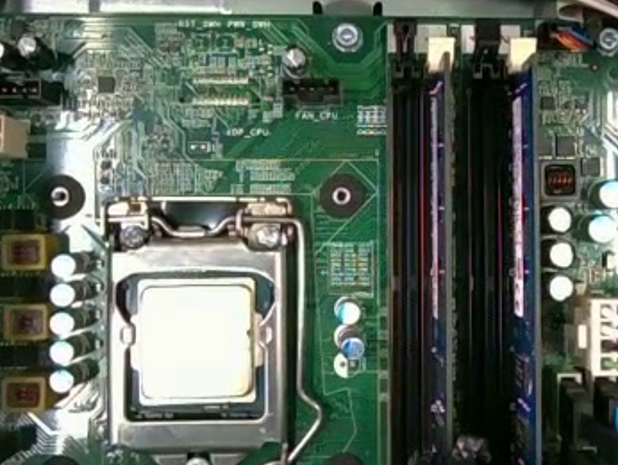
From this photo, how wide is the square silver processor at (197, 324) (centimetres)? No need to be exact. It measures about 3 cm.
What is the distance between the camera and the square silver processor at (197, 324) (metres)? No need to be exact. 0.18 m or so.
